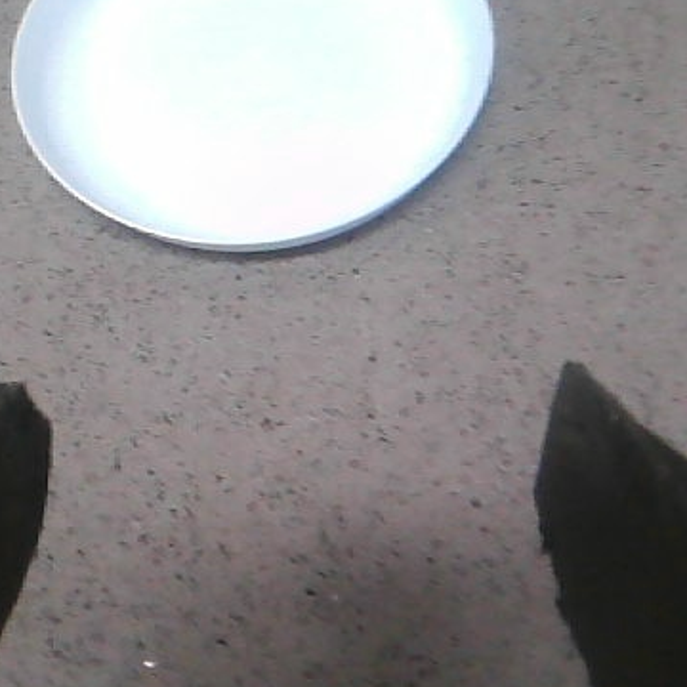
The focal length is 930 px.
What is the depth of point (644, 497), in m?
0.090
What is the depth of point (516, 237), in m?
0.327
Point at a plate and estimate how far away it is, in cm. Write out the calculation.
Location: (256, 58)
Endpoints: (12, 64), (493, 64)
Size in pixels = 493 - 12 = 481 px
Actual size ≈ 18.3 cm
Distance from the camera = focal length · actual size / size in pixels = 930 · 18.3 / 481 = 35.4 cm
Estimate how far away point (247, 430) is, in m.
0.298
